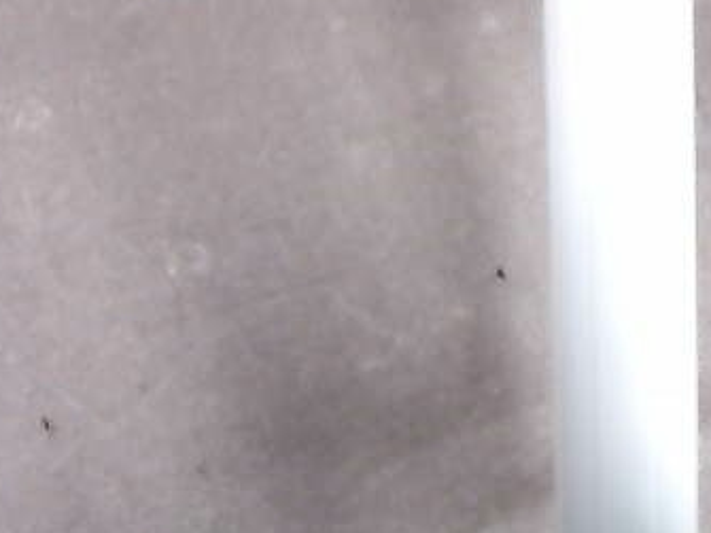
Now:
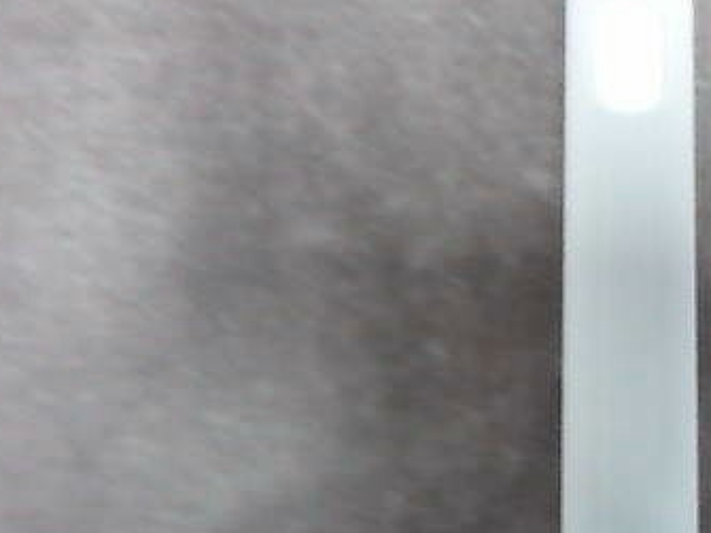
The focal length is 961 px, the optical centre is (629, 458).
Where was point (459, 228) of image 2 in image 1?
[432, 341]
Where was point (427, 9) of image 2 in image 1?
[386, 248]
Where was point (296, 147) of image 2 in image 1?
[350, 326]
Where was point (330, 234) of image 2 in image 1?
[377, 360]
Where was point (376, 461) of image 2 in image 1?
[429, 449]
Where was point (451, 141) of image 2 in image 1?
[416, 304]
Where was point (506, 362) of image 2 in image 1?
[471, 392]
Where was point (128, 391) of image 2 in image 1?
[317, 449]
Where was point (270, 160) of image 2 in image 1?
[341, 335]
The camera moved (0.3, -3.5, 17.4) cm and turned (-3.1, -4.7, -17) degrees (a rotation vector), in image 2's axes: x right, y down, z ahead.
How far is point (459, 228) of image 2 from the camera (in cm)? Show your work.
Same point in image 1: (432, 341)
Lens distortion: small
Without the rotation = (432, 341) rotated by (3.1, 4.7, 17) degrees = (561, 249)
Parallax in x = 561 − 459 = 102 px
Pixels from centre = 561 − 629 = -68 px
Depth = (focal length × move right − pixels from centre × move ahead) / parallax = (961 × 0.3 − (-68) × 17.4) / 102 = (288.3 − (-1183.2)) / 102 = 1471.5 / 102 = 14.4 cm
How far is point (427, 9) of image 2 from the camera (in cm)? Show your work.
Same point in image 1: (386, 248)
Lens distortion: small
Without the rotation = (386, 248) rotated by (3.1, 4.7, 17) degrees = (543, 146)
Parallax in y = 146 − 9 = 137 px
Pixels from centre = 146 − 458 = -312 px
Depth = (focal length × move down − pixels from centre × move ahead) / parallax = (961 × (-3.5) − (-312) × 17.4) / 137 = (-3363.5 − (-5428.8)) / 137 = 2065.3 / 137 = 15.1 cm
